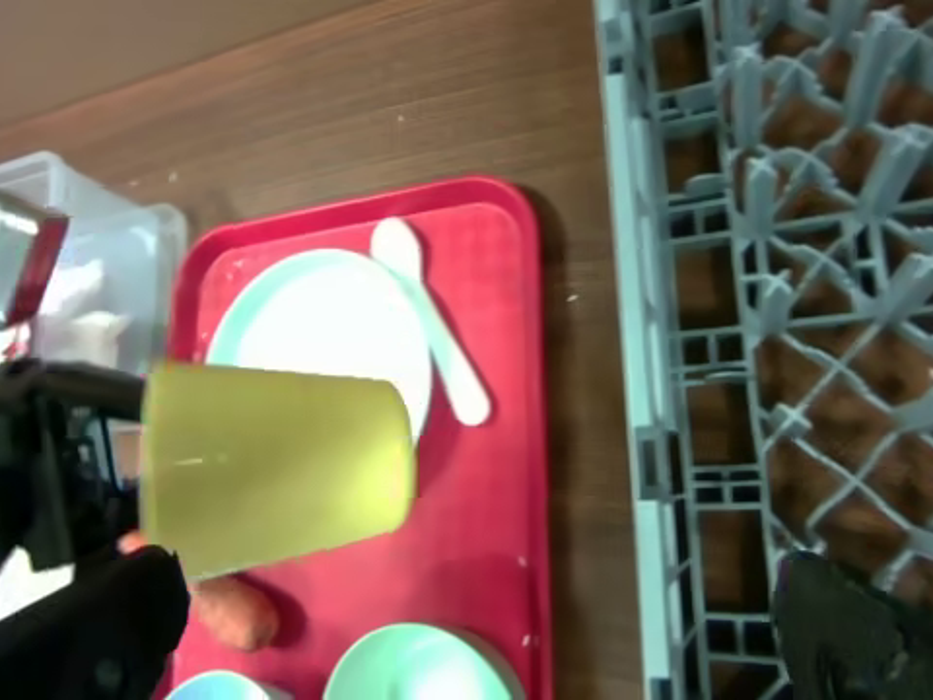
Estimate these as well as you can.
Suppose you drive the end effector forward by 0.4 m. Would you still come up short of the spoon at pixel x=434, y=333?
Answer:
no
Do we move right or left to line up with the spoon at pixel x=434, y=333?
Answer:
left
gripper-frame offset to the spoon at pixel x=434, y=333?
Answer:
left by 0.027 m, then down by 0.086 m, then forward by 0.295 m
